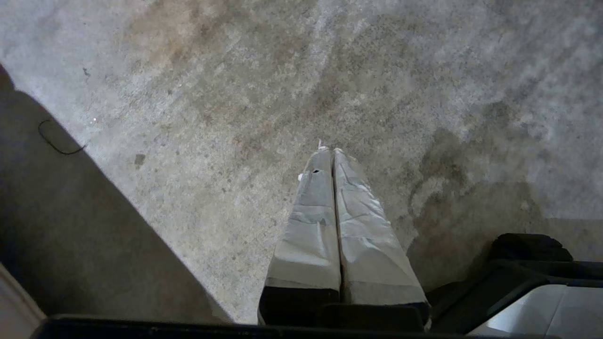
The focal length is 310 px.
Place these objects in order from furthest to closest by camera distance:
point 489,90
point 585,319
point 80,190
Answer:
1. point 80,190
2. point 489,90
3. point 585,319

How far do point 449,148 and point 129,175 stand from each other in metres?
0.591

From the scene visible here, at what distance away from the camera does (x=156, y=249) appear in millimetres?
579

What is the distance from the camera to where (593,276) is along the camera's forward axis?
331 mm

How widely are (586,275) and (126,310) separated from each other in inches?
28.27

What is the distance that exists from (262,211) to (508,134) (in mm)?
463

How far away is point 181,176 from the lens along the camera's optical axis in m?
0.568

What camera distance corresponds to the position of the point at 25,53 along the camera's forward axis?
1.877 ft

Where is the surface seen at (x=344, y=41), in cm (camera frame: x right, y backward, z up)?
(7.6, -54.1, 23.6)

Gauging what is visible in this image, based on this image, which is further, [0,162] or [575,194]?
[0,162]

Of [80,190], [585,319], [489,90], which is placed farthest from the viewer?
[80,190]

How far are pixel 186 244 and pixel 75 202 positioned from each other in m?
0.232

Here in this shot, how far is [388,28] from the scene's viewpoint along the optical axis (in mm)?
536

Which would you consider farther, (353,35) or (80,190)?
(80,190)

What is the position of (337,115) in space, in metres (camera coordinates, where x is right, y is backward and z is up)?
(0.065, -0.548, 0.106)

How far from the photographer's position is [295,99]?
1.805 feet

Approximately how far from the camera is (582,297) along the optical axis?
0.988 ft

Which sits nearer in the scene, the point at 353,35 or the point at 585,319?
the point at 585,319

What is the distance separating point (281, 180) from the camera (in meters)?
0.559

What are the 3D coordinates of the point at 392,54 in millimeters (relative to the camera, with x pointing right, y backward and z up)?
(161, -538, 212)

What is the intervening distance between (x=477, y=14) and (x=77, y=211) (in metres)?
0.820

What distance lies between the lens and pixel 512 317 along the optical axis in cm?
31.6

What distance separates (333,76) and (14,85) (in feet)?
1.979
